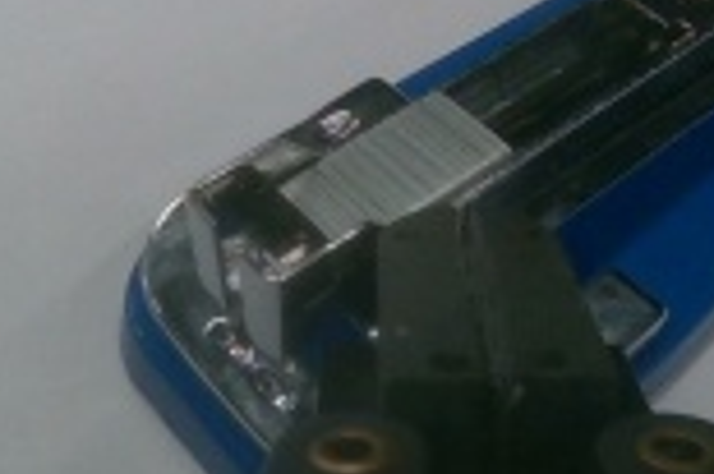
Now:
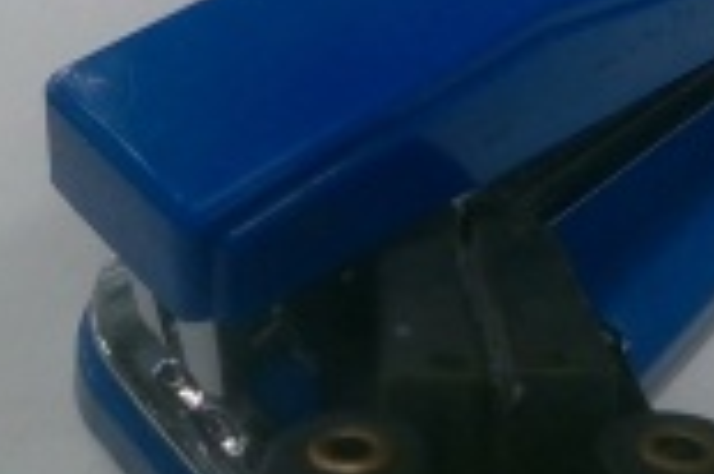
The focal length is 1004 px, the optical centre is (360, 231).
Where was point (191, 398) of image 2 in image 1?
[242, 356]
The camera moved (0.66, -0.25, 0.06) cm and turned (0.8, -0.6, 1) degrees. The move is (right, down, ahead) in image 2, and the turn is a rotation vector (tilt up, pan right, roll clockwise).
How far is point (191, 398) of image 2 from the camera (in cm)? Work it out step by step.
Match in image 1: (242, 356)
Lens distortion: small
Corrected for the turn = (242, 356) rotated by (-0.8, 0.6, -1) degrees = (255, 372)
Shift in x = 255 − 191 = 64 px
Pixels from centre = 255 − 360 = -105 px
Depth = (focal length × move right − pixels from centre × move ahead) / shift = (1004 × 0.66 − (-105) × 0.06) / 64 = (662.64 − (-6.3)) / 64 = 668.94 / 64 = 10.5 cm
